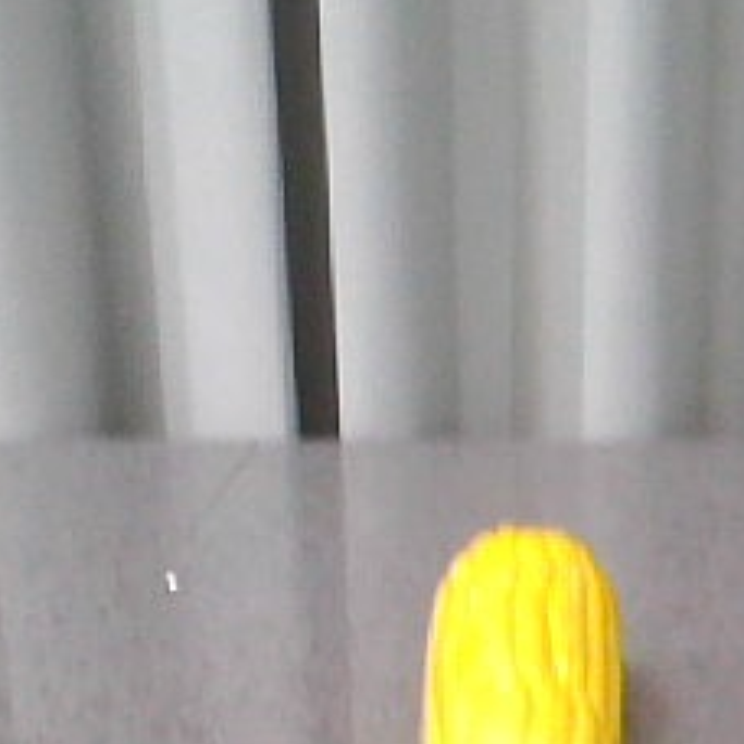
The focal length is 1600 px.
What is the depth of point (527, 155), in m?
0.728
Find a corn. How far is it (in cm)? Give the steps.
Pixel: (523, 654)
Edge pixels: (425, 730), (621, 730)
Size in the image = 621 - 425 = 196 px
Actual size ≈ 4.4 cm
Depth = focal length · actual size / size in the image = 1600 · 4.4 / 196 = 35.9 cm
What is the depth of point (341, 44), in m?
0.706
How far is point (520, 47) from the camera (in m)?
0.712
